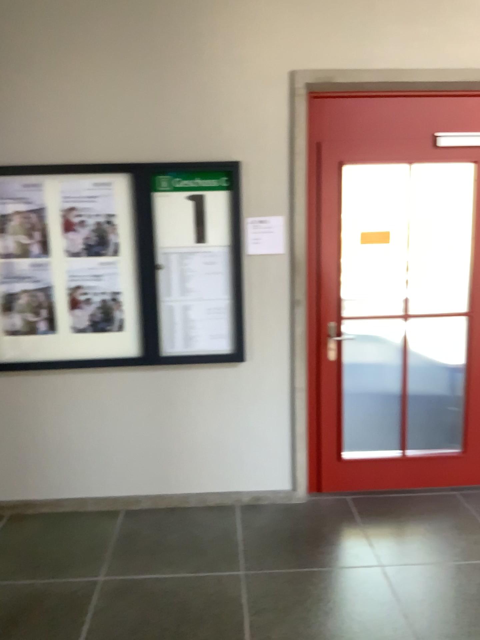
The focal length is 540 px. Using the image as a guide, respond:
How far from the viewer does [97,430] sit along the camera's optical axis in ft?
10.4

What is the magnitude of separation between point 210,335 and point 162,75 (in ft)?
4.73

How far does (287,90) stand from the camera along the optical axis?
9.60ft

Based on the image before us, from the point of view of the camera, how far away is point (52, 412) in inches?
124

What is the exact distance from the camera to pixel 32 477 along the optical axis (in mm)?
3201

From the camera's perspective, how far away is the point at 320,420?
10.8 feet

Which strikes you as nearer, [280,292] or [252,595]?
[252,595]

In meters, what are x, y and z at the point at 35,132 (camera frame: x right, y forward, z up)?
(-1.10, 2.90, 0.97)

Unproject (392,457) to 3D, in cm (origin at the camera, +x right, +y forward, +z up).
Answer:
(95, 335, -90)

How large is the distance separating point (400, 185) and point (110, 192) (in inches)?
64.4

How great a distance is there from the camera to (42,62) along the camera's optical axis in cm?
284

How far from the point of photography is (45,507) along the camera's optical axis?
3189 mm

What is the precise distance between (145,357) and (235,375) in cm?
53

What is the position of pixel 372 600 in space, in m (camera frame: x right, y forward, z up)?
(0.59, 2.39, -1.27)

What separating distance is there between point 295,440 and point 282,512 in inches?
16.6

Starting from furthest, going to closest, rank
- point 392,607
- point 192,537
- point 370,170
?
point 370,170
point 192,537
point 392,607

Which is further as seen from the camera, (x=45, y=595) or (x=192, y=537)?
(x=192, y=537)

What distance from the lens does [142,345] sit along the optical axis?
3.11 m

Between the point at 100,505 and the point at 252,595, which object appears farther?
the point at 100,505

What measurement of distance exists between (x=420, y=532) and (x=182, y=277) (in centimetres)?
189

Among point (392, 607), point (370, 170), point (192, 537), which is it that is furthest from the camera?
point (370, 170)

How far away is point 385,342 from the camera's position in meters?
3.20

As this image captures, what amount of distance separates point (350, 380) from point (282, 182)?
48.6 inches
